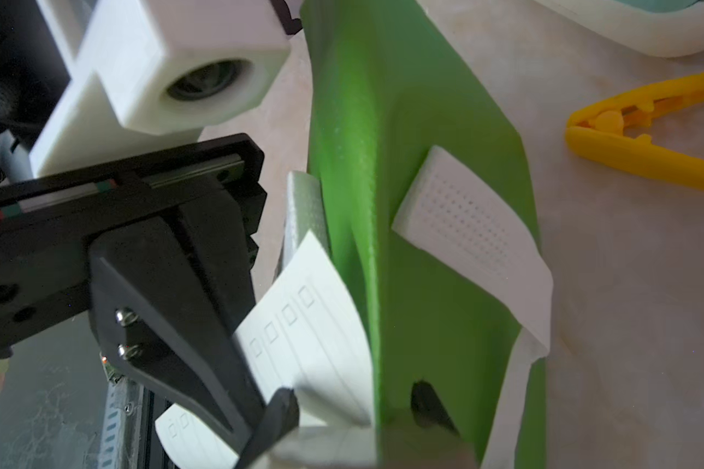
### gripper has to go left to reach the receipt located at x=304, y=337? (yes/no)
yes

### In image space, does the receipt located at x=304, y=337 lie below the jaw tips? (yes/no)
no

